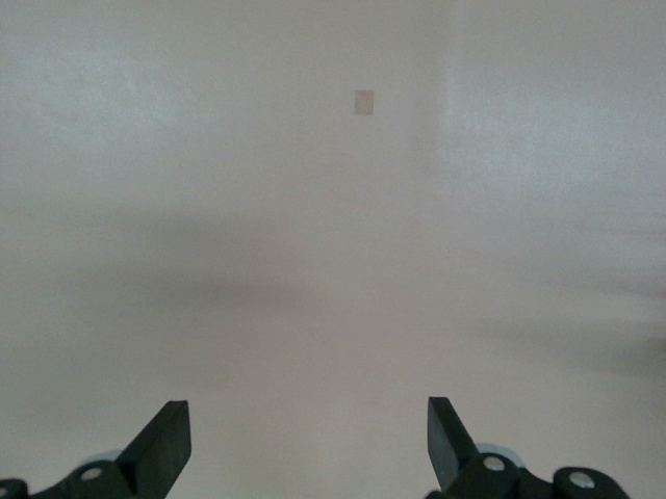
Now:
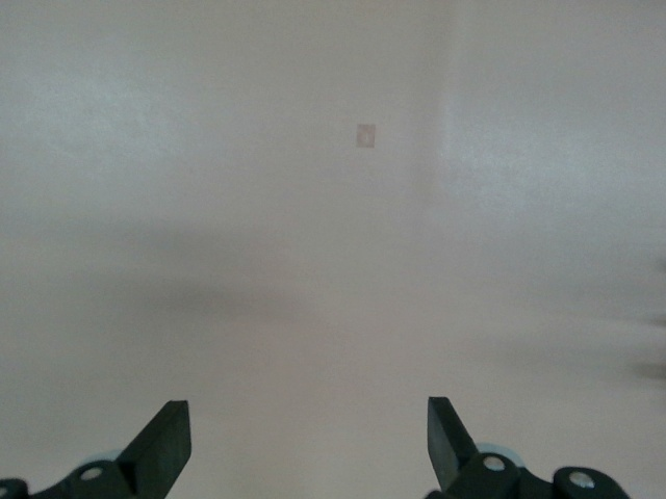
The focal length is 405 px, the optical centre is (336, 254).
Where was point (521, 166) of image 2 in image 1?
[527, 133]
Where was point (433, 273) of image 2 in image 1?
[434, 245]
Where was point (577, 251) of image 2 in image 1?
[585, 221]
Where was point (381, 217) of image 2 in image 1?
[380, 188]
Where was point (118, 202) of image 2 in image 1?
[112, 174]
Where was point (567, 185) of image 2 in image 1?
[576, 152]
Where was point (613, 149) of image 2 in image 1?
[626, 112]
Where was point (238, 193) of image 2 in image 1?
[234, 164]
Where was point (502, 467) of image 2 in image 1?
on the gripper
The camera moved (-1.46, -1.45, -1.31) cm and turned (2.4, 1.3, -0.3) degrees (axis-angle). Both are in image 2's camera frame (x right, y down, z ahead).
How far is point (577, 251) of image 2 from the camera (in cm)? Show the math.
In image 1: (585, 221)
Lens distortion: small
Corrected for the turn = (585, 221) rotated by (-2.4, -1.3, 0.3) degrees = (572, 240)
Parallax in y = 240 − 251 = -11 px
Pixels from centre = 240 − 254 = -14 px
Depth = (focal length × move down − pixels from centre × move ahead) / parallax = (405 × (-1.45) − (-14) × (-1.31)) / (-11) = (-587.25 − 18.34) / (-11) = -605.59 / (-11) = 55.1 cm
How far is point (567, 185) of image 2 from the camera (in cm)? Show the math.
In image 1: (576, 152)
Lens distortion: small
Corrected for the turn = (576, 152) rotated by (-2.4, -1.3, 0.3) degrees = (562, 172)
Parallax in y = 172 − 185 = -13 px
Pixels from centre = 172 − 254 = -82 px
Depth = (focal length × move down − pixels from centre × move ahead) / parallax = (405 × (-1.45) − (-82) × (-1.31)) / (-13) = (-587.25 − 107.42) / (-13) = -694.67 / (-13) = 53.4 cm
